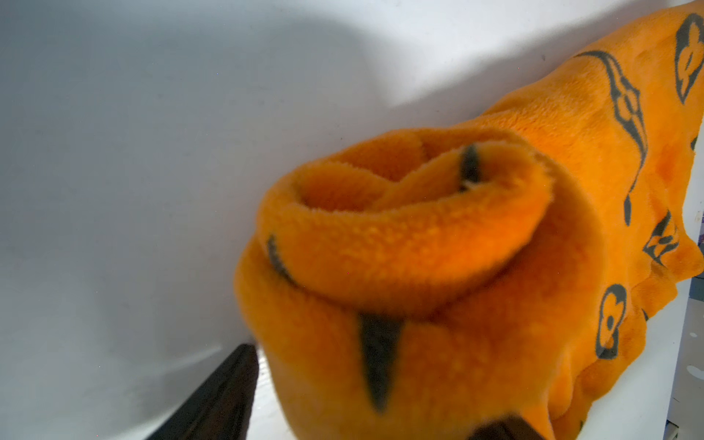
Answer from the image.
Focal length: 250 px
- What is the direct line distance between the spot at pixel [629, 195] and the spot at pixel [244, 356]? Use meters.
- My estimate is 0.23 m.
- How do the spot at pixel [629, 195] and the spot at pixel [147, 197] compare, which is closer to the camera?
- The spot at pixel [147, 197], by the look of it.
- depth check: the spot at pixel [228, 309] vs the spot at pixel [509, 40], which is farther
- The spot at pixel [509, 40], I'd say.
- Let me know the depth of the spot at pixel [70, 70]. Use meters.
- Estimated at 0.06 m.
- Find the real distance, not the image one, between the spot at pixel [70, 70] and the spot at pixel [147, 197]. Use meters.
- Close to 0.03 m.
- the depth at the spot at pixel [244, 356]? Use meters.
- Roughly 0.08 m.
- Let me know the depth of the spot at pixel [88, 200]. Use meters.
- Depth: 0.07 m.
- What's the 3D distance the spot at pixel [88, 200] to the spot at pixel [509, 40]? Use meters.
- About 0.19 m apart.
